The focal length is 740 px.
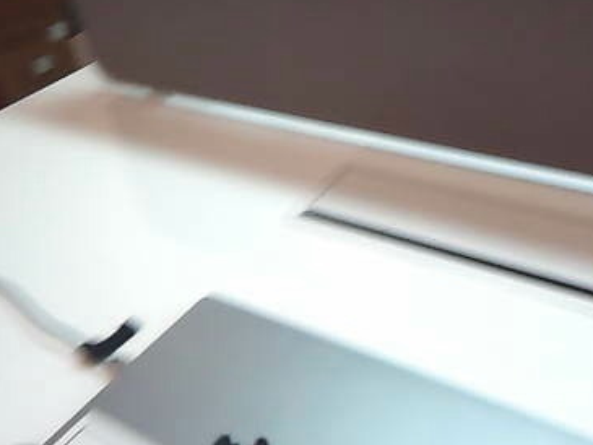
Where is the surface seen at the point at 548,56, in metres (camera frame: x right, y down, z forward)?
(0.204, -0.135, 0.589)

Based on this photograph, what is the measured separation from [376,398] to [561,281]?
0.193 metres

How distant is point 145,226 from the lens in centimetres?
71.0

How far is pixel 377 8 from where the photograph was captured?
2.151ft

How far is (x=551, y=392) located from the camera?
1.593 ft

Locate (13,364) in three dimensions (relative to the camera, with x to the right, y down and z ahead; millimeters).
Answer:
(-214, 107, 574)

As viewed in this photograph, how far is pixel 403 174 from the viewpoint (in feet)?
2.389

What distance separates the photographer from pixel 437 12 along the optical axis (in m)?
0.622

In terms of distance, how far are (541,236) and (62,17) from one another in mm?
2783

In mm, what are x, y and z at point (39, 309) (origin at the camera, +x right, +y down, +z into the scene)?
(-213, 72, 626)

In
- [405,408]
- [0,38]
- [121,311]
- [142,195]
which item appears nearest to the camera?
[405,408]

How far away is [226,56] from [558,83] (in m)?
0.367

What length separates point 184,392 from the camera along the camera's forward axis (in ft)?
1.638

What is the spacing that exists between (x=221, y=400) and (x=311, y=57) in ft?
1.255

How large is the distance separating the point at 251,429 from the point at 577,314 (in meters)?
0.252

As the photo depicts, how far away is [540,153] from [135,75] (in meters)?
0.521

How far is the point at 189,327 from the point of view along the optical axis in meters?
0.552

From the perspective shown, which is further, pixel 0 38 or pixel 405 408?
pixel 0 38

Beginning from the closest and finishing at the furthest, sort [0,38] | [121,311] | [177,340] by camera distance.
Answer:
[177,340] < [121,311] < [0,38]

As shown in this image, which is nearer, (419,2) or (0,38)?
(419,2)

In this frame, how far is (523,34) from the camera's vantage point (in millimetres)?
590

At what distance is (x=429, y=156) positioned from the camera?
29.45 inches
